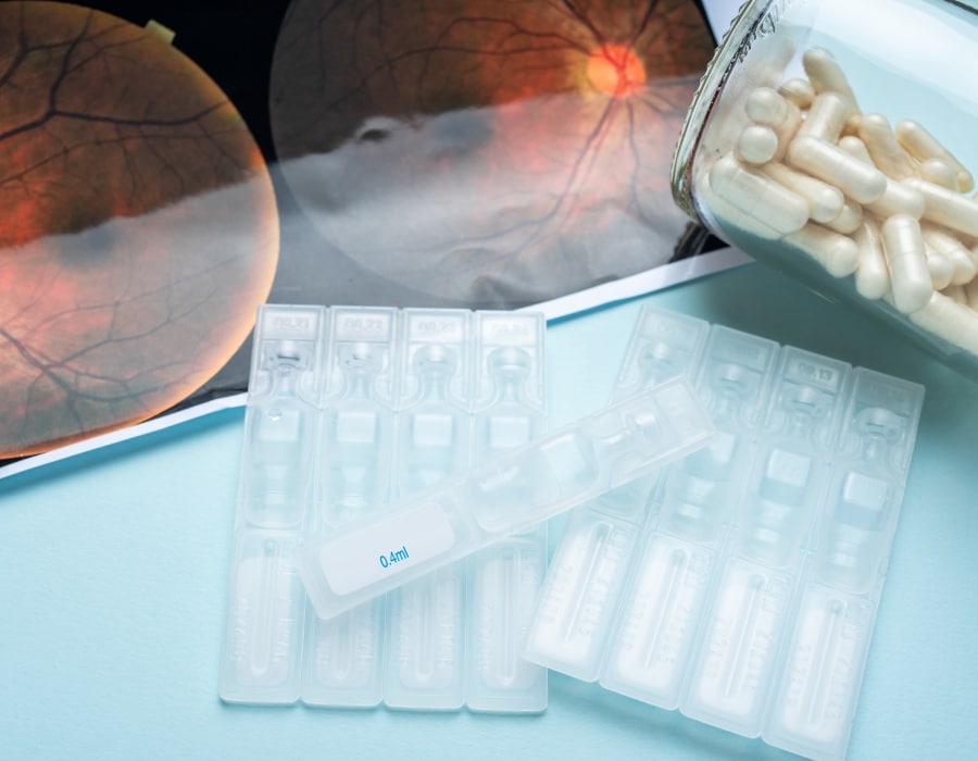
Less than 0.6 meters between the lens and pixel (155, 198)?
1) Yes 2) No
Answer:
1
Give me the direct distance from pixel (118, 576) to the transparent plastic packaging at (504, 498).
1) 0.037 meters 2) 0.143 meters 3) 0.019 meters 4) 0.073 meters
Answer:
4
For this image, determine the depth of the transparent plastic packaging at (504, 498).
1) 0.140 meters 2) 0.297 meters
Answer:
2
